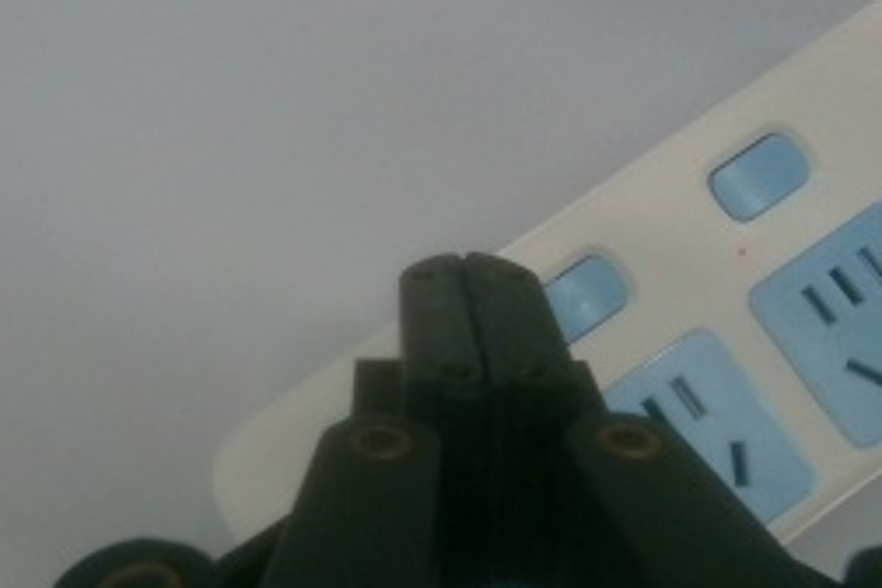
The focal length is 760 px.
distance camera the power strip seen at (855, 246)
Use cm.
In this image, the depth of the power strip seen at (855, 246) is roughly 13.9 cm.
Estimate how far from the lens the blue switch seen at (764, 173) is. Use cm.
The distance between the lens and the blue switch seen at (764, 173) is 14.2 cm.
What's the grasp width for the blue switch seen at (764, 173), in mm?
The span of the blue switch seen at (764, 173) from edge to edge is 11 mm.
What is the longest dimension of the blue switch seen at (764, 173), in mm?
From one end to the other, the blue switch seen at (764, 173) is roughly 18 mm.
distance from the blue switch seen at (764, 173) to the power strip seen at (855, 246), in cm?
A string stretched from the blue switch seen at (764, 173) to the power strip seen at (855, 246) would measure 2.1 cm.
